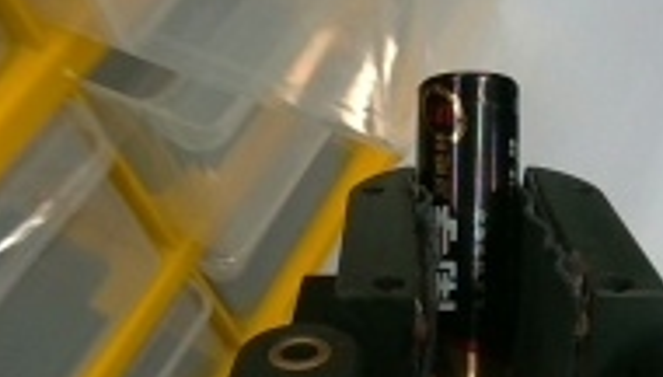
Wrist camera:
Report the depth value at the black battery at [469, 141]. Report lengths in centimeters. Around 9.2 cm.
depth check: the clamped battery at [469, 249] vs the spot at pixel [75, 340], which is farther The spot at pixel [75, 340] lies farther out.
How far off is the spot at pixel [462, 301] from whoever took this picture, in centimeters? Depth: 8.8 cm.
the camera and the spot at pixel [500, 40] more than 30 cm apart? yep
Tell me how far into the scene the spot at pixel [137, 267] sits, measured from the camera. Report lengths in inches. I'd say 9.4 in.
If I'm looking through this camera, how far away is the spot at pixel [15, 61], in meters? I'd estimate 0.172 m.
